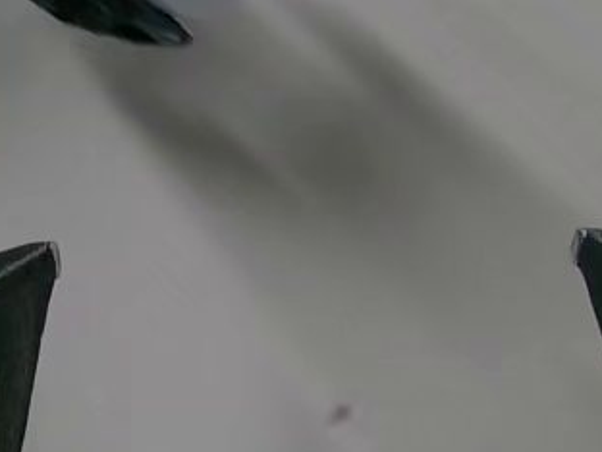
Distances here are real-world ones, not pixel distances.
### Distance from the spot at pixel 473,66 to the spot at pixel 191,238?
0.112 m

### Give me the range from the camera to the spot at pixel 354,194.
0.237 m

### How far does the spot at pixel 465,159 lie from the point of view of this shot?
0.237 m

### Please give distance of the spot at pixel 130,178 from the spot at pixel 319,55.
0.081 m

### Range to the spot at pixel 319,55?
0.271 m

